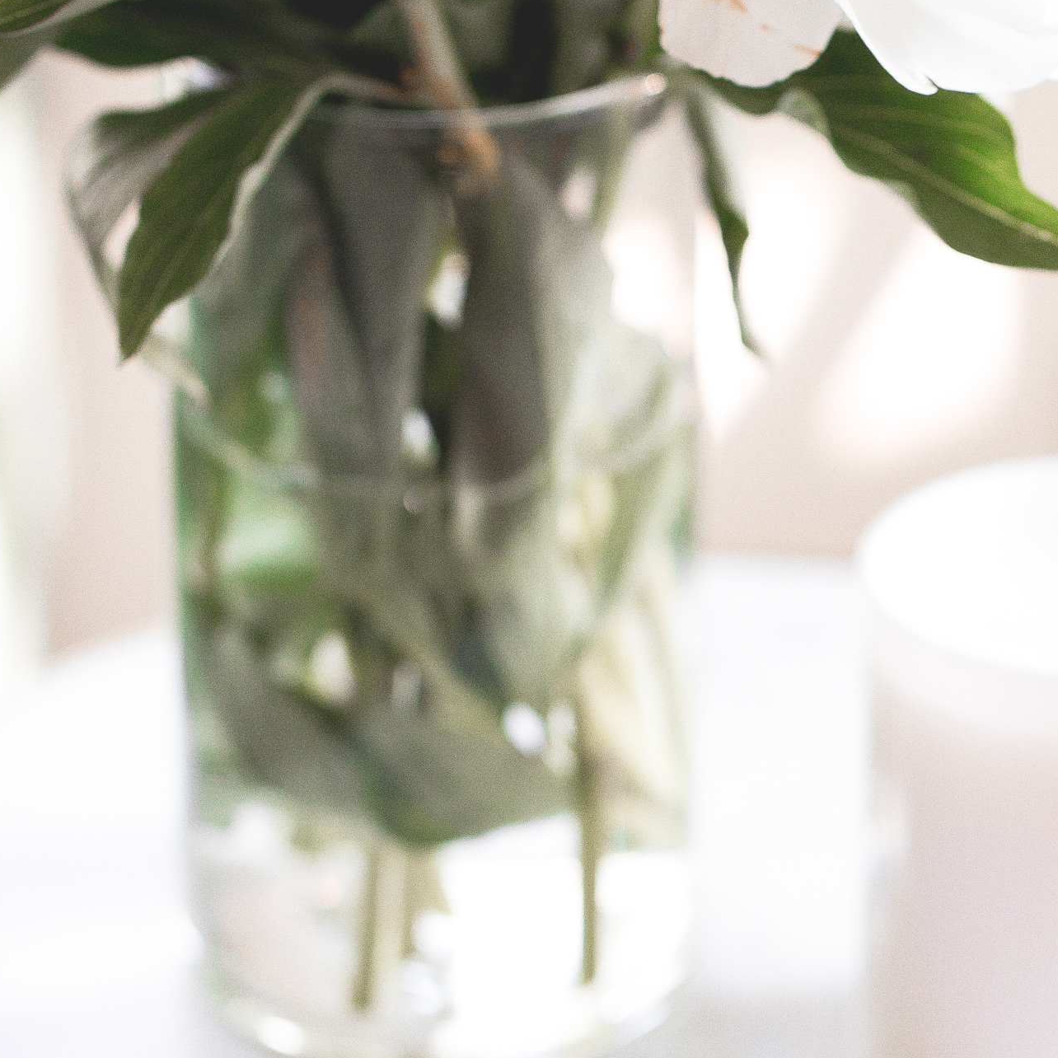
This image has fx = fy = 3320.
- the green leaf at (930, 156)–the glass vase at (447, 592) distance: 15.9 centimetres
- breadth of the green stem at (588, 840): 0.5 centimetres
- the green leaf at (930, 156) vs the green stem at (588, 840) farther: the green stem
